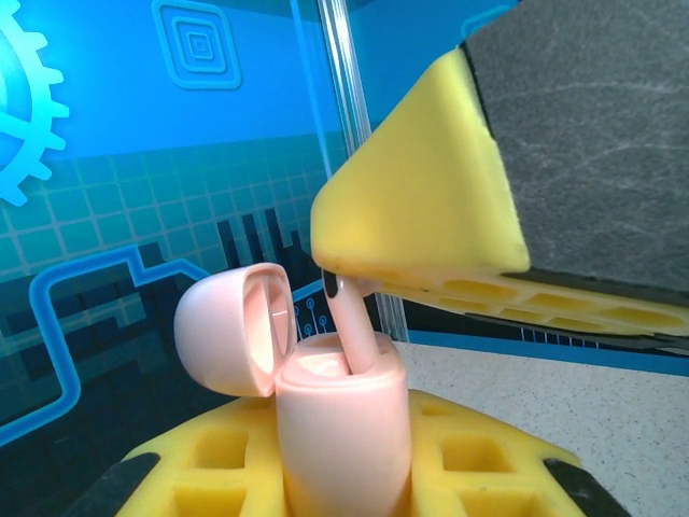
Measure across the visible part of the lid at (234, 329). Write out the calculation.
Physical size ≈ 2.1 cm
Endpoints: (227, 270), (243, 395)
Size in the image = √((243 − 227)² + (395 − 270)²) = 126 px
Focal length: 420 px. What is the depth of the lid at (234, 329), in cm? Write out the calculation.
Depth = focal length × physical size / size in the image = 420 × 2.1 / 126 = 7.0 cm
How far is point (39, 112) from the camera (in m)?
0.434
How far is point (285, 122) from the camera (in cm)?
68.3
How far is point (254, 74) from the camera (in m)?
0.639
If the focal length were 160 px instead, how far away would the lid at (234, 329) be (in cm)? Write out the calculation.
Depth = focal length × physical size / size in the image = 160 × 2.1 / 126 = 2.7 cm
